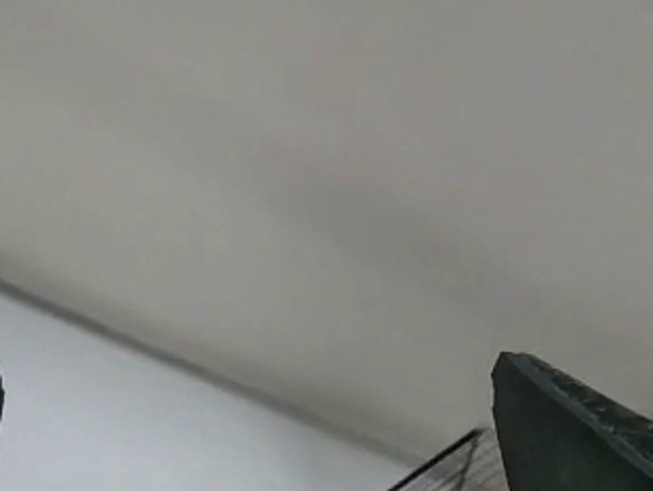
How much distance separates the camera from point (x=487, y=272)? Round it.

86 centimeters

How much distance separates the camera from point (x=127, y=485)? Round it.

74 centimeters

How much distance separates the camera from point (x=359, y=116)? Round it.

72 centimeters

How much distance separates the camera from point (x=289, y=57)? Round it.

68 centimeters

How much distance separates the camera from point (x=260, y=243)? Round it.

81 centimeters

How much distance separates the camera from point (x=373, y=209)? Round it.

79 centimeters

